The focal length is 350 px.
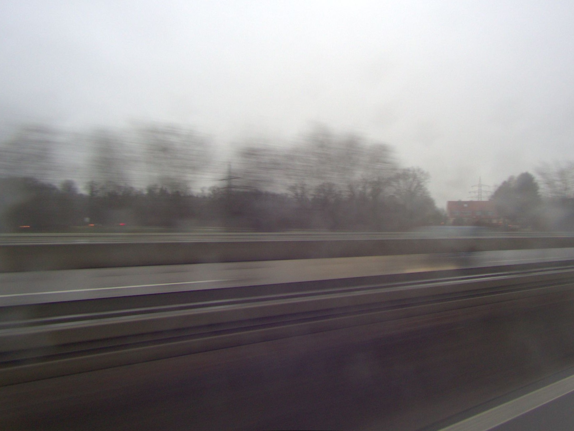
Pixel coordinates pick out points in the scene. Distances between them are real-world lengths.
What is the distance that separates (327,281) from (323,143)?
20807 millimetres

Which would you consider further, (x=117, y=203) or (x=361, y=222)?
(x=361, y=222)

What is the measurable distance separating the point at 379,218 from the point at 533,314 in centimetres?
2140

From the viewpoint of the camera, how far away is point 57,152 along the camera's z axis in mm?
17510

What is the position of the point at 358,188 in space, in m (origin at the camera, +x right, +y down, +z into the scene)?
(5.18, -1.86, 25.42)

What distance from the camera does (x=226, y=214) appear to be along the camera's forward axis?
69.7ft

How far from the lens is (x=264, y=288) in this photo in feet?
13.0

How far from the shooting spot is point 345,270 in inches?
173

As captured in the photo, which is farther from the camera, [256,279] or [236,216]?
[236,216]

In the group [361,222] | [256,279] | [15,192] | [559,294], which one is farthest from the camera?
[361,222]

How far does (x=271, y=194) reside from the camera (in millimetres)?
22574

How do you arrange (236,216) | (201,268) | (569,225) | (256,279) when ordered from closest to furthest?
(201,268)
(256,279)
(236,216)
(569,225)

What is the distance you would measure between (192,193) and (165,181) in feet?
4.94

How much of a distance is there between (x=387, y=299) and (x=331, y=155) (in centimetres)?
2363

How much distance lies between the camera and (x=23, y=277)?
2.37 meters

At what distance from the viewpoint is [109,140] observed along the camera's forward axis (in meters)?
19.3

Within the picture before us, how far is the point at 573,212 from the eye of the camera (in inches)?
1542

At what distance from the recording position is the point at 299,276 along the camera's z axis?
3.69 m

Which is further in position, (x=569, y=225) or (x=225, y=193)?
(x=569, y=225)

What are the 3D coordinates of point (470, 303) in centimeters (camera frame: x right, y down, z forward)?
(223, 102, 417)

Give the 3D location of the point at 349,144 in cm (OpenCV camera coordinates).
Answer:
(450, -483, 2496)

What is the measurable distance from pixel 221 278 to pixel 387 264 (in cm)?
194

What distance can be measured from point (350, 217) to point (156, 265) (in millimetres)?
23800
